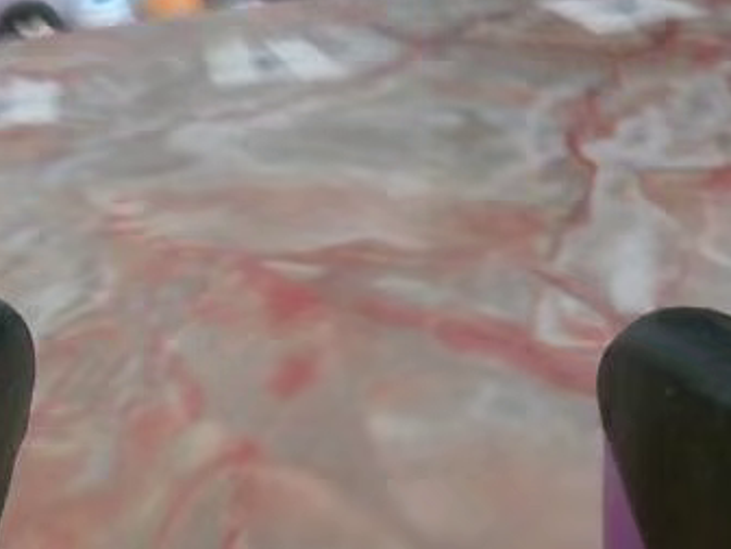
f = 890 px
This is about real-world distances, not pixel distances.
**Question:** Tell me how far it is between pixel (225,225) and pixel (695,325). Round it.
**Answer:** 36 cm.

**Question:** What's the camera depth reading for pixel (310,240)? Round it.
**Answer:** 42 cm.

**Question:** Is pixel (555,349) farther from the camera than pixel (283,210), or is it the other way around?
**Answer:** Pixel (283,210).

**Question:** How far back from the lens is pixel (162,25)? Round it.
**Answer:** 81 cm.

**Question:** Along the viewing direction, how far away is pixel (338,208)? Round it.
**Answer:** 45 cm.

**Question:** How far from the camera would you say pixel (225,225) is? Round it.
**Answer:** 44 cm.

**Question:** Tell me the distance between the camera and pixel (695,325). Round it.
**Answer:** 10 cm.

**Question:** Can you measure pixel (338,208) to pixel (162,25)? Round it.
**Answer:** 44 cm.

